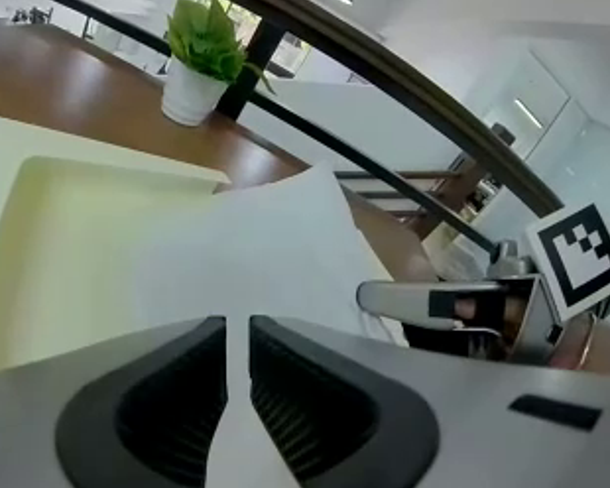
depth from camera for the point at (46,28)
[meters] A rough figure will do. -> Depth: 0.37m.
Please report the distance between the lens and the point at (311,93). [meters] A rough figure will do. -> Maybe 1.81m.
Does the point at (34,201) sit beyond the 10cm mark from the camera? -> yes
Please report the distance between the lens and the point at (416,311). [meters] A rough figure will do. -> Estimated at 0.23m.
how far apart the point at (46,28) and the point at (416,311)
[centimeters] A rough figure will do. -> Somewhere around 81cm.
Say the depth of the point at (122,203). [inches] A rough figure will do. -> About 9in from the camera.
